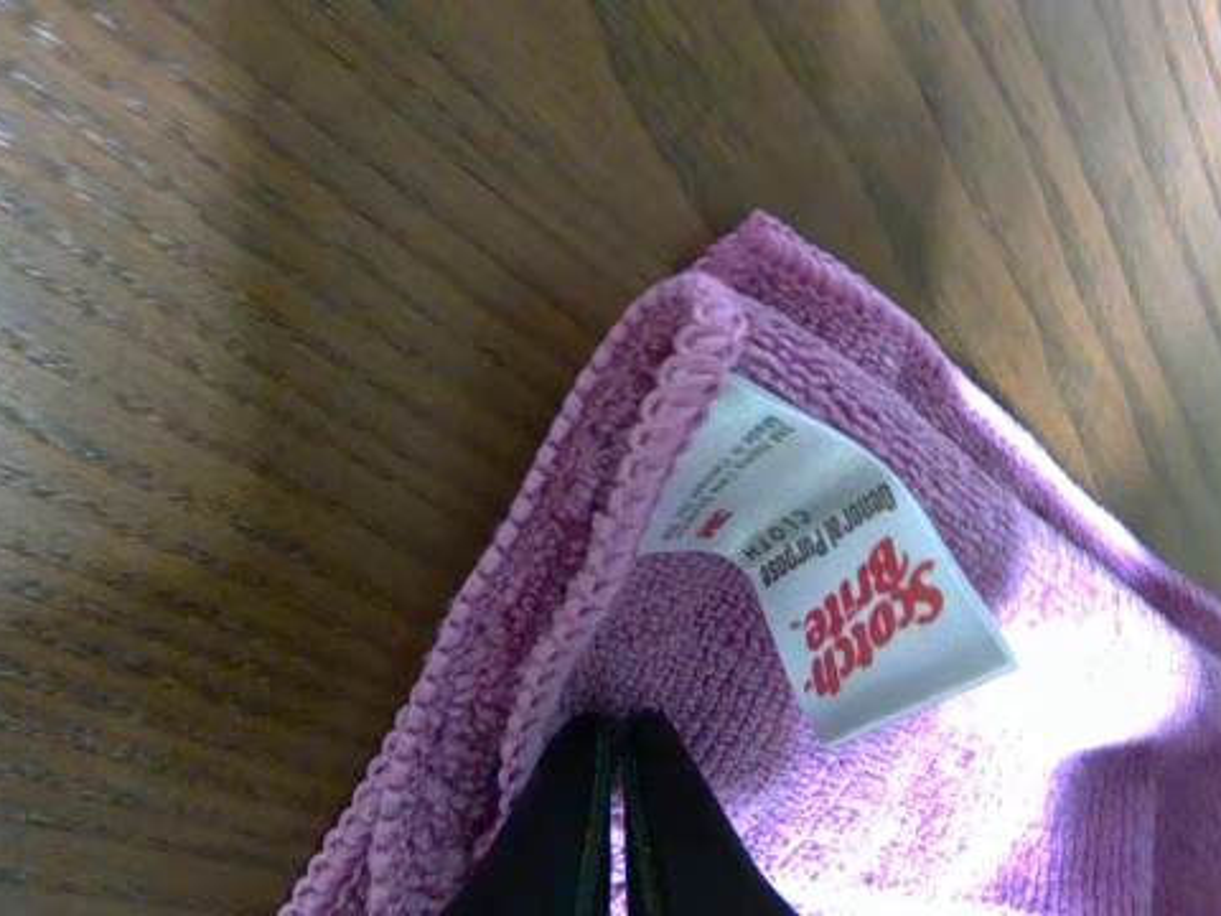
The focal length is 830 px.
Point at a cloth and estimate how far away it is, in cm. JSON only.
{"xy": [1168, 774], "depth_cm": 17.8}
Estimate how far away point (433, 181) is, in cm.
7.4
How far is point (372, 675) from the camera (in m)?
0.084
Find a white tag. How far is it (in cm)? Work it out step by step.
Location: (784, 499)
Opposite edges: (769, 624), (907, 488)
Apparent size = sqrt((907 - 769)**2 + (624 - 488)**2) = 194 px
Real size ~ 2.3 cm
Distance from the camera = focal length * real size / apparent size = 830 * 2.3 / 194 = 9.8 cm
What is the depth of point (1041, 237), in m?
0.123
